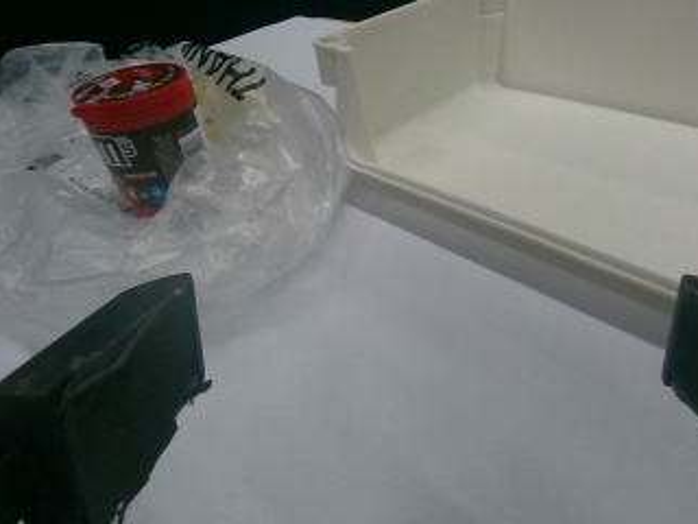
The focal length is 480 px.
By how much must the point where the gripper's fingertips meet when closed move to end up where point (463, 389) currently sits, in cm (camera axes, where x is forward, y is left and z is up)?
(7.3, -2.7, -4.4)

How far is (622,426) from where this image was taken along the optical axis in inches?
6.42

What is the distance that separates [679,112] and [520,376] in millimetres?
250

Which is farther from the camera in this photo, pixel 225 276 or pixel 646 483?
pixel 225 276

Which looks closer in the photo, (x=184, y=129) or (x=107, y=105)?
(x=107, y=105)

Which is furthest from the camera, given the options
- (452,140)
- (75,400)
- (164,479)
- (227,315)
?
(452,140)

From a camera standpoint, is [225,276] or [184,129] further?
[184,129]

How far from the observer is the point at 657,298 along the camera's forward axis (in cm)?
19.2

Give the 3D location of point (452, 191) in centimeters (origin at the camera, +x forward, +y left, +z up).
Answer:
(28.4, -6.3, 4.3)

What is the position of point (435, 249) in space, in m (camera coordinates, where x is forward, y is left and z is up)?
(0.246, -0.046, 0.006)

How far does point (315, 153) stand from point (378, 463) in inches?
6.92

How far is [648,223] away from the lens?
0.236 m

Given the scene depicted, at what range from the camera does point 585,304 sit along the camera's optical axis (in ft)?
0.674

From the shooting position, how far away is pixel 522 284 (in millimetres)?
220

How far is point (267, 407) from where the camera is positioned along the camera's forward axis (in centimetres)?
19.1

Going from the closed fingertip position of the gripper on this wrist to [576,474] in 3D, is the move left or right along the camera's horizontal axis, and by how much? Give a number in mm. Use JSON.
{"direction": "right", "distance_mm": 59}

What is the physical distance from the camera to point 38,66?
1.277 feet

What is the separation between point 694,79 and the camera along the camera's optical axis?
11.51 inches

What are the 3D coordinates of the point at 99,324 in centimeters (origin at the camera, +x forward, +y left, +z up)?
(7.1, 3.5, -0.9)

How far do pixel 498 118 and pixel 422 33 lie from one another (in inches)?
3.24

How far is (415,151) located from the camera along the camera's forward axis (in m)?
0.323

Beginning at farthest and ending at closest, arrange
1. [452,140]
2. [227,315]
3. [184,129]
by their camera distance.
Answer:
[452,140] → [184,129] → [227,315]

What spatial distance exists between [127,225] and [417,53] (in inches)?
8.86

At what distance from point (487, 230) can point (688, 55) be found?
0.653 feet

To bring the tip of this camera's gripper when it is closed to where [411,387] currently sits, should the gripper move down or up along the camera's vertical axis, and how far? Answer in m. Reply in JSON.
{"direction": "down", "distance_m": 0.044}

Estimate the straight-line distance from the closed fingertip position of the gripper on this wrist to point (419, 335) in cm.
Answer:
10.1

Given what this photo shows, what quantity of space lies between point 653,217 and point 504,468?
0.543 feet
